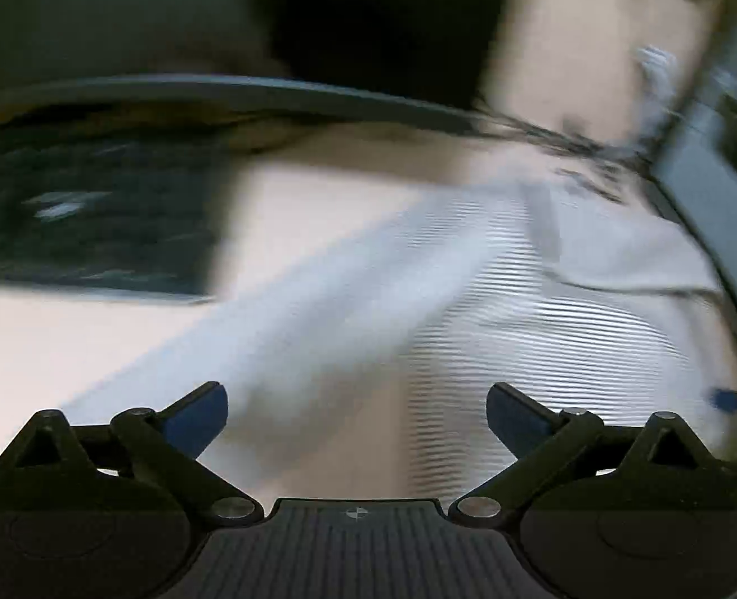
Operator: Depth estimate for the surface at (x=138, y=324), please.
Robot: Close to 20.5 centimetres.
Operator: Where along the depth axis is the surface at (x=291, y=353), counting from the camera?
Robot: Somewhere near 21.6 centimetres.
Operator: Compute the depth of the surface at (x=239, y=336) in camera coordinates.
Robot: Estimated at 21.5 centimetres.
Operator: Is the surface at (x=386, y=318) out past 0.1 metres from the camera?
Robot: Yes
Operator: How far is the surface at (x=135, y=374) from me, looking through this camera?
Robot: 18.6 centimetres.
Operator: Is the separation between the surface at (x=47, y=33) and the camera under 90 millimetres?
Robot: No
